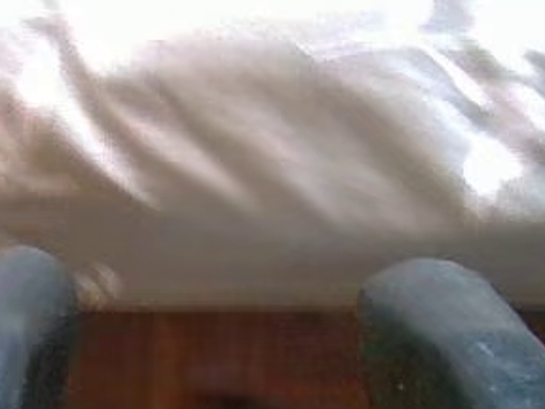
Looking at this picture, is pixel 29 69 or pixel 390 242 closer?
pixel 29 69

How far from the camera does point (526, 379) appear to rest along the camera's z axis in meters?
0.071

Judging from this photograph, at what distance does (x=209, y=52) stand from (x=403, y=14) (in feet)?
0.238

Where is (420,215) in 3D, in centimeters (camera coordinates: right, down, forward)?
(5.9, 0.5, 32.4)

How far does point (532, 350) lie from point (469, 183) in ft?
0.808

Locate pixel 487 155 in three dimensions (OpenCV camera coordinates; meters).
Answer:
(0.081, -0.018, 0.310)

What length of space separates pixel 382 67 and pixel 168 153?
0.288 ft

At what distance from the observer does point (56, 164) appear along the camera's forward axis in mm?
307

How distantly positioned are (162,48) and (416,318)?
0.740 feet

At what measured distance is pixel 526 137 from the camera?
30.8 cm

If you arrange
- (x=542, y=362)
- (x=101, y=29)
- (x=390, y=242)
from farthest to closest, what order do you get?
1. (x=390, y=242)
2. (x=101, y=29)
3. (x=542, y=362)

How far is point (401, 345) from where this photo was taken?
8.8cm

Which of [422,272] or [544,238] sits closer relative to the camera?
[422,272]

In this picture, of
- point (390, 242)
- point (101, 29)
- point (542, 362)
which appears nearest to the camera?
point (542, 362)

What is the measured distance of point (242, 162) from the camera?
307 mm

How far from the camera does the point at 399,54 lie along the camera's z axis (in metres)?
0.297

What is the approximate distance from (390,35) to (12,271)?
0.235 metres

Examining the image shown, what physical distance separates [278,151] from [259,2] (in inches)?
2.22

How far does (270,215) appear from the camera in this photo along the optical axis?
0.324 m

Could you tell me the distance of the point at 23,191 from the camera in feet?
1.037

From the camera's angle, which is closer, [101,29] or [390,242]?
[101,29]

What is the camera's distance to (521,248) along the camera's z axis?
1.140 feet

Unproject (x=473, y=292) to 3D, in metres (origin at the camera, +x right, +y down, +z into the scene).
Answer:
(0.021, 0.010, 0.086)
